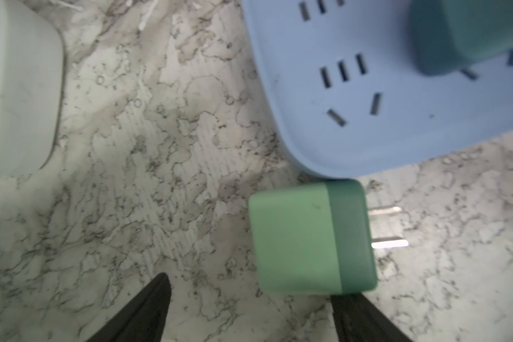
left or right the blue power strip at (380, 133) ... right
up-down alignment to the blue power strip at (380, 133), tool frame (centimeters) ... up: 6.6
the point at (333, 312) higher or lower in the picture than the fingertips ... lower
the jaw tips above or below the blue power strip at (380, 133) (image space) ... below
